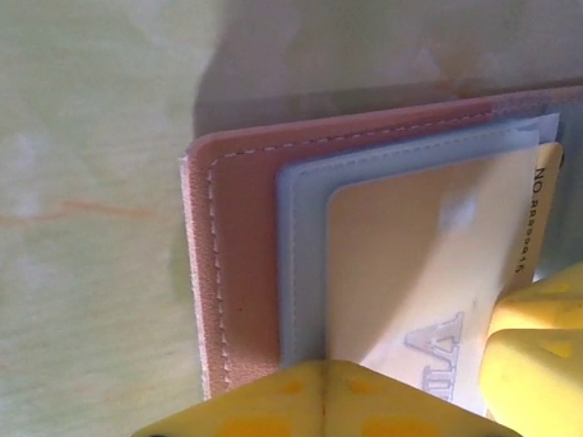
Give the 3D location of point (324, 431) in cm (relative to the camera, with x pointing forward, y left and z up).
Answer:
(6.7, -0.4, -2.8)

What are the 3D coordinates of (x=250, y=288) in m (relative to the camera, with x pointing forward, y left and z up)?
(0.083, 0.007, -0.011)

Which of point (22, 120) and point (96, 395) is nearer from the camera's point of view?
point (22, 120)

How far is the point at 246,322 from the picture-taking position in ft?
0.280

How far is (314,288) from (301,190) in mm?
18

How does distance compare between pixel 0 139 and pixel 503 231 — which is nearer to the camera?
pixel 0 139

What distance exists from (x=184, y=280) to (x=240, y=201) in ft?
0.057

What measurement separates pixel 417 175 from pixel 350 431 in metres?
0.042

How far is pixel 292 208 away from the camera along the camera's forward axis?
0.252ft

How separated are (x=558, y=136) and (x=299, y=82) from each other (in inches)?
2.46

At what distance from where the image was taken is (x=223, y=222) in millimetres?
77

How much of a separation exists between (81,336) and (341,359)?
0.143ft

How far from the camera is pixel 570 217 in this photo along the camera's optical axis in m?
0.113

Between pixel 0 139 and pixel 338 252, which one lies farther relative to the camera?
pixel 338 252

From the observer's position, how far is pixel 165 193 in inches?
2.97

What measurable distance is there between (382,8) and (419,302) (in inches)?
2.14

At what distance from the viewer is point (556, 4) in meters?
0.095

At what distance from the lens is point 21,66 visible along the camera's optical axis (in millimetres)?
61

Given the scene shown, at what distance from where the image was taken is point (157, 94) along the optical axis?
0.227 ft

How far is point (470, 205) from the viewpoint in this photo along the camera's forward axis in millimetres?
93

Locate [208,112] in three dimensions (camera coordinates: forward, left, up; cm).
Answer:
(7.3, 1.2, 1.5)
